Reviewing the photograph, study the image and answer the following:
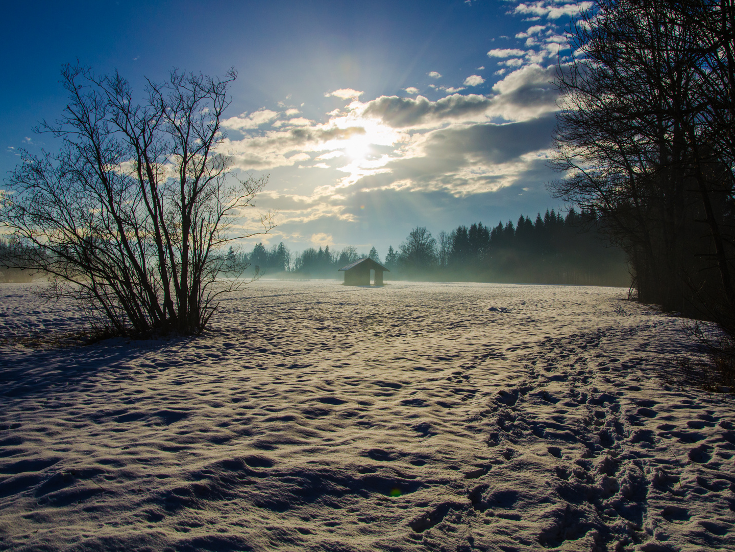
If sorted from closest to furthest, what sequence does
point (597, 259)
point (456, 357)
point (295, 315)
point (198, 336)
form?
point (456, 357), point (198, 336), point (295, 315), point (597, 259)

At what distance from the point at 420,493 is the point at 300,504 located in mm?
989

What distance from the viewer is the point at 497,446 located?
3878 mm

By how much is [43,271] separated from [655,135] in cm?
1429

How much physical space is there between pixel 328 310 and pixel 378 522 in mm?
15497

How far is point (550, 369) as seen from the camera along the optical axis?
280 inches

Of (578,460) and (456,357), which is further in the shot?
(456,357)

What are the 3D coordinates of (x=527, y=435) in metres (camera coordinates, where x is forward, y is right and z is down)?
(4.17, 1.88, 1.88)

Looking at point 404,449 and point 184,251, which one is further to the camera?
point 184,251

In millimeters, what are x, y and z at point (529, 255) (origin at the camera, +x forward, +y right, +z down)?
(72956, 33263, -4204)

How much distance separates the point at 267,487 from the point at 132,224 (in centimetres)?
974

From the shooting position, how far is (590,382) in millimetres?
6222

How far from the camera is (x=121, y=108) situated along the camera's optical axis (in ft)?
32.2

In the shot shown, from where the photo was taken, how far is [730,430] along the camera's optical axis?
4233 mm

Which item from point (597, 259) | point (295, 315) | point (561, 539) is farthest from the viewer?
point (597, 259)

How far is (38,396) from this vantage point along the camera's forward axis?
5.29m

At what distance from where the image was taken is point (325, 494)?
2897mm

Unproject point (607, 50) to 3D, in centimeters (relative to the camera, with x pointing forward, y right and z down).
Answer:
(634, 427, -401)

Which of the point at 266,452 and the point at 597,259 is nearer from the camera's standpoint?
the point at 266,452

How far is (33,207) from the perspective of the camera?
886 centimetres

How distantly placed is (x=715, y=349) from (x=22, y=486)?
9.20 m

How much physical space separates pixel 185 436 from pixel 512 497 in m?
3.39

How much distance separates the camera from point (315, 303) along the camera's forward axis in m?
21.3
